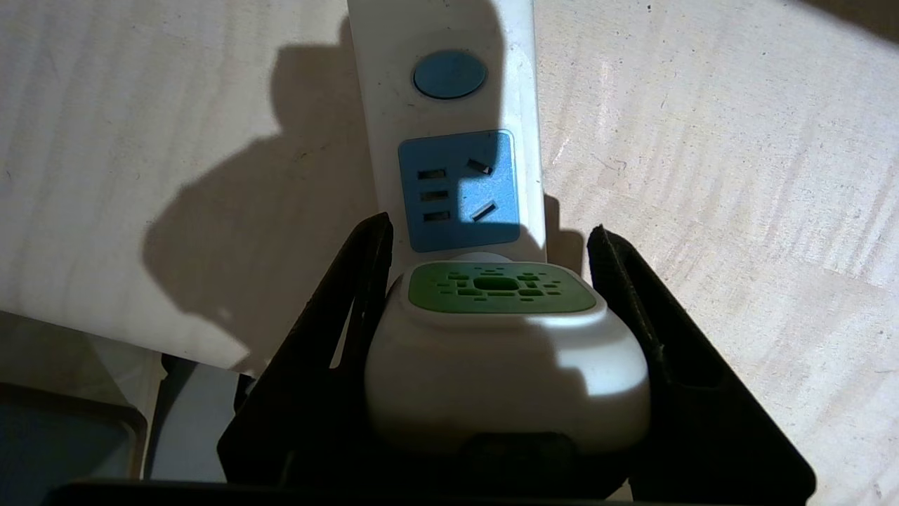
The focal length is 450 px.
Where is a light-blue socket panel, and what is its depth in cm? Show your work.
Location: (458, 189)
Endpoints: (454, 134), (467, 247)
Size in pixels = sqrt((467 - 454)**2 + (247 - 134)**2) = 114 px
Actual size ~ 3.0 cm
Distance = focal length * actual size / size in pixels = 450 * 3.0 / 114 = 11.8 cm
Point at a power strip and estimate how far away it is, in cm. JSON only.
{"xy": [449, 126], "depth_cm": 12.0}
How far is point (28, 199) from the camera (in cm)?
15.2
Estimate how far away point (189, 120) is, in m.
0.147
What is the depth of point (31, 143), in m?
0.146
